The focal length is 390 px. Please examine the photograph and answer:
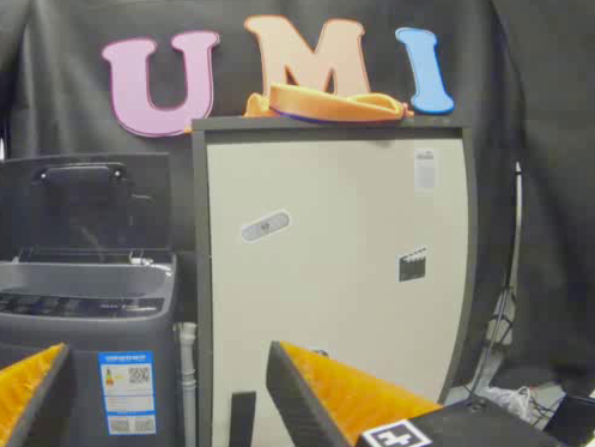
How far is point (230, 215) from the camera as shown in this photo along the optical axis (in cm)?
41.4

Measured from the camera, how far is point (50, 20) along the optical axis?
73.9cm

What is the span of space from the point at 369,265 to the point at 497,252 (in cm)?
90.2

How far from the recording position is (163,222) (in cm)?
68.6

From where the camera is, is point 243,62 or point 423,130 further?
point 243,62

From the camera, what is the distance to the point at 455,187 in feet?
1.605

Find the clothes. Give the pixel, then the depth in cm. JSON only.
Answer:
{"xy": [323, 103], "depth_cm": 41.0}

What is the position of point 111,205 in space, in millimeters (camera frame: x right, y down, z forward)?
(-334, -35, 654)

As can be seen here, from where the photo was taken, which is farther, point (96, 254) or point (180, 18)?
point (180, 18)

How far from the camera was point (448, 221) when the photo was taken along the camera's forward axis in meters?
0.492

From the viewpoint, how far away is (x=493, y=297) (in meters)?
1.189

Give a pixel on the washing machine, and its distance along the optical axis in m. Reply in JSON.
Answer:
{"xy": [83, 331], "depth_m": 0.369}

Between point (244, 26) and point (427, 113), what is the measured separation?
0.556 m

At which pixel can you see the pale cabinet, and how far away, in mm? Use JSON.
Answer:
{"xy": [334, 285], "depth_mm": 457}

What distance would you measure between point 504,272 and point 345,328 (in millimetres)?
971

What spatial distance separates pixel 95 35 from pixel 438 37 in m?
1.007

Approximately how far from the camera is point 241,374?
0.435m

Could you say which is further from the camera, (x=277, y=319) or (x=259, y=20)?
(x=259, y=20)

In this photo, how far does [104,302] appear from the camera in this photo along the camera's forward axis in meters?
0.444

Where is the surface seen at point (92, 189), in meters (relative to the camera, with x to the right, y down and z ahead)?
(-0.368, -0.068, 0.638)
